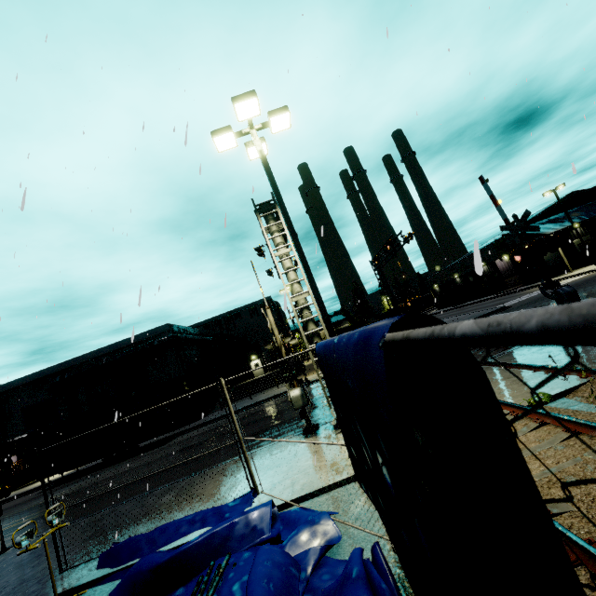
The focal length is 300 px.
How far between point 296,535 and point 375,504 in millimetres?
2951

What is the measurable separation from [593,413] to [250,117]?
1069cm

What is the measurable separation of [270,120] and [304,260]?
173 inches

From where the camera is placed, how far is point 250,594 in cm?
379

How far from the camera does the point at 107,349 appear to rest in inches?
1248

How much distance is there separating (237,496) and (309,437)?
3.49 m

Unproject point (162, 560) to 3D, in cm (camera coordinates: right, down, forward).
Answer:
(-247, 478, 544)

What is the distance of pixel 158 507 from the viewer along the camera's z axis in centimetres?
946

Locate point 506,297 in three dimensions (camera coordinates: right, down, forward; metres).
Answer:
(27.87, -0.06, 39.91)

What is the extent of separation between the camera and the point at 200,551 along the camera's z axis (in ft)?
18.2

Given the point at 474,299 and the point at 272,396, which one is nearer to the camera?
the point at 272,396

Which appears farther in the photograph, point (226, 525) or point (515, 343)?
point (226, 525)

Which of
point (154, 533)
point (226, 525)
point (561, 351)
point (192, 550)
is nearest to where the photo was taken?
point (192, 550)

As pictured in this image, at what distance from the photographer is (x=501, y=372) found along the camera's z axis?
988cm

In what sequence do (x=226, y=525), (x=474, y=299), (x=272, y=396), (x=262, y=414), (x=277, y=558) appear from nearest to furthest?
(x=277, y=558)
(x=226, y=525)
(x=262, y=414)
(x=272, y=396)
(x=474, y=299)

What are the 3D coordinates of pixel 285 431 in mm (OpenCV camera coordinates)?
(-592, 6292, 14031)

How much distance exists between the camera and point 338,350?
5.13 feet

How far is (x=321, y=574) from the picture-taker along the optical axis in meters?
4.39

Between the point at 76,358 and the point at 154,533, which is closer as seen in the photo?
the point at 154,533

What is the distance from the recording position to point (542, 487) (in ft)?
14.3

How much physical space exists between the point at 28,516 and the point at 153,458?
259 inches

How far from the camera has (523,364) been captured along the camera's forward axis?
30.7 ft

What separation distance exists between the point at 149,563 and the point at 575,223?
50785mm
